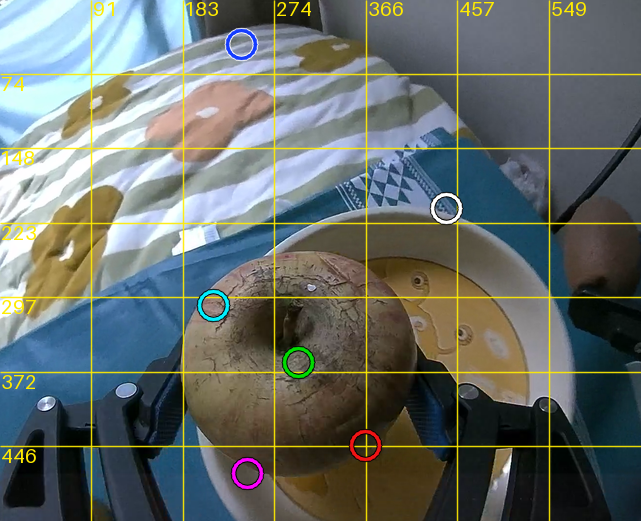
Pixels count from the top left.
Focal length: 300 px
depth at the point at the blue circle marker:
71.2 centimeters
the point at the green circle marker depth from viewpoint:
6.6 centimeters
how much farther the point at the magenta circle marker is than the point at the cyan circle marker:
3.8 centimeters
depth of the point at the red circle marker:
6.6 centimeters
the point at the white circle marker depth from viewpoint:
20.4 centimeters
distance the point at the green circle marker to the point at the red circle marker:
3.0 centimeters
